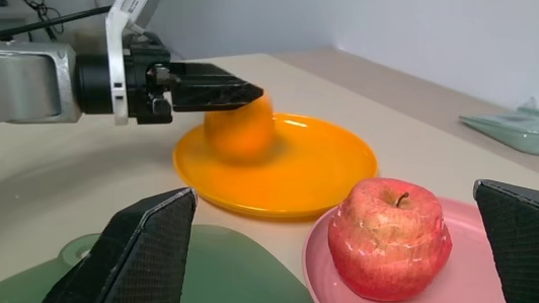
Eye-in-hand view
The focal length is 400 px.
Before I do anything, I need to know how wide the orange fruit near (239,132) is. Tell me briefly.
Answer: Measured across, the orange fruit near (239,132) comes to 0.071 m.
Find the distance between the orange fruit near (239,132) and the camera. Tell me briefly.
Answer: In camera coordinates, the orange fruit near (239,132) has a depth of 0.381 m.
